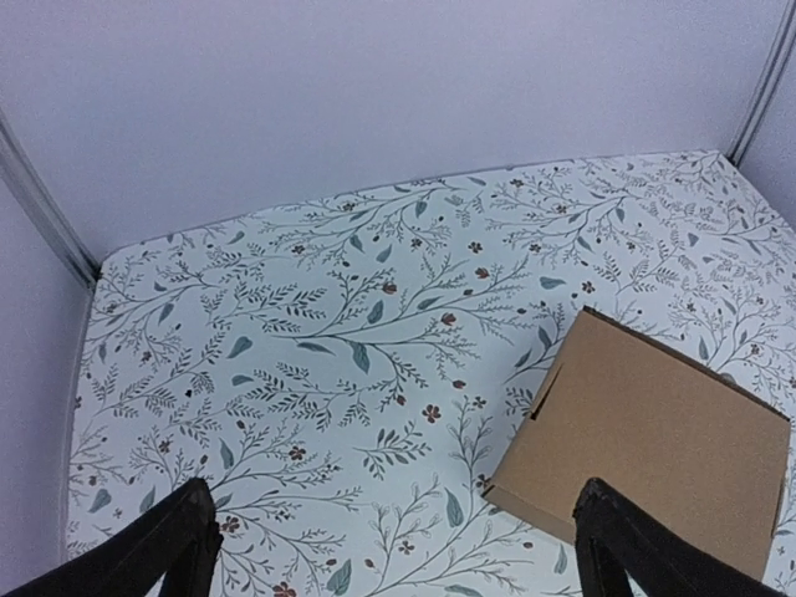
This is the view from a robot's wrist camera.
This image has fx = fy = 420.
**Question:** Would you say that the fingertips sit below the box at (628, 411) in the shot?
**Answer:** yes

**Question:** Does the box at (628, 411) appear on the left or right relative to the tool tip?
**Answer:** right

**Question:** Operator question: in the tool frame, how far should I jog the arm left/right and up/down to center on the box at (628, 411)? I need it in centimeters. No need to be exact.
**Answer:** 19 right and 13 down

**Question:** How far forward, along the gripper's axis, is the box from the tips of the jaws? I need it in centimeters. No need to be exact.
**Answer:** 17

